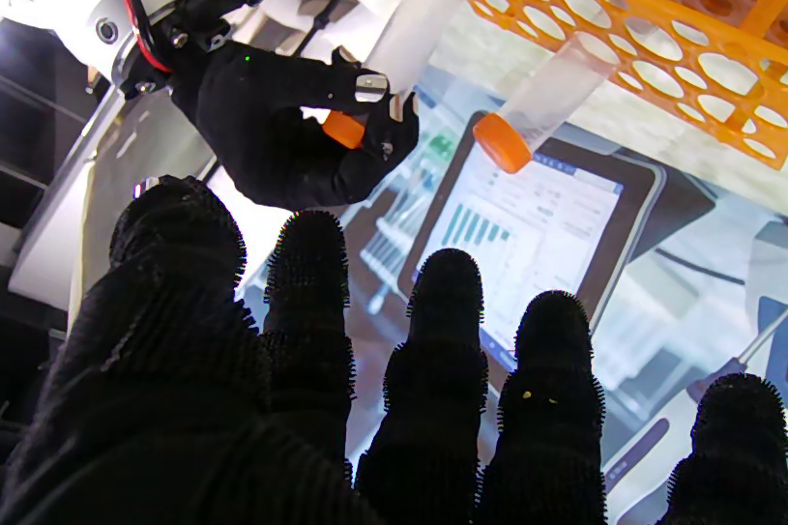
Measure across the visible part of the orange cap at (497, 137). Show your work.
Physical size ≈ 3.3 cm
Edge pixels: (481, 120), (523, 165)
Apparent size = √((523 − 481)² + (165 − 120)²) = 62 px
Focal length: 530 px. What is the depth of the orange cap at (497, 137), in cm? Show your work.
Depth = focal length × physical size ÷ apparent size = 530 × 3.3 ÷ 62 = 28.2 cm
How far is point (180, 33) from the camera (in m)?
0.282
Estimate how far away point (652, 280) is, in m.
0.664
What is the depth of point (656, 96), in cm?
27.8
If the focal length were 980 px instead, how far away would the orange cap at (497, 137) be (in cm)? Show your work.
Depth = focal length × physical size ÷ apparent size = 980 × 3.3 ÷ 62 = 52.2 cm
